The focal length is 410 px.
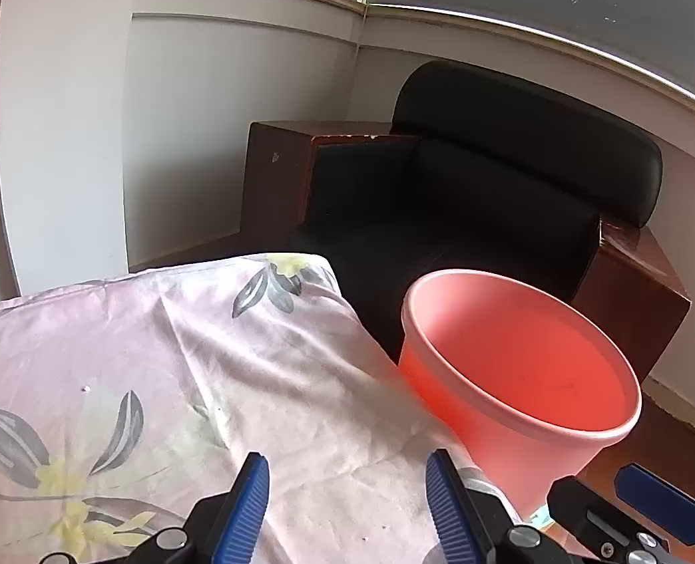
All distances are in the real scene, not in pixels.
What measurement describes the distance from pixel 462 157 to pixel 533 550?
1.141m

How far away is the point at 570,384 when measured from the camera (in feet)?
1.225

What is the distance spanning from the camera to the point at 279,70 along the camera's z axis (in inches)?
48.84

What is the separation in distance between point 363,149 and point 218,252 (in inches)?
25.63

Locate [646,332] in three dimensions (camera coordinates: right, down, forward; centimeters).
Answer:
(46.3, 5.6, 51.0)

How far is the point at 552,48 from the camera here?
3.265ft

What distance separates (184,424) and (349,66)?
1581 millimetres

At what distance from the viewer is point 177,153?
3.629 ft

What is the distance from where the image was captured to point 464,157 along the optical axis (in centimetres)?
108.9

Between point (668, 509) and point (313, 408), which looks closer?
point (668, 509)

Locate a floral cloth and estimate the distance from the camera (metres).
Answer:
(100, 439), 0.199 metres

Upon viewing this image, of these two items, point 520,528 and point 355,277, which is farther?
point 355,277

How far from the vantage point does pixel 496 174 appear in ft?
3.417

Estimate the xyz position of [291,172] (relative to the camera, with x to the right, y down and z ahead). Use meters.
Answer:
(-0.113, -0.229, 0.823)

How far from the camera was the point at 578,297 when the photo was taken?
0.566 metres

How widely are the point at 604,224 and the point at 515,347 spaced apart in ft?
1.648

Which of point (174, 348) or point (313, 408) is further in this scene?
point (174, 348)

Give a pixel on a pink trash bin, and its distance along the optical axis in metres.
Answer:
(525, 386), 0.415 metres

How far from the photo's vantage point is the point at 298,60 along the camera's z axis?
1.279m
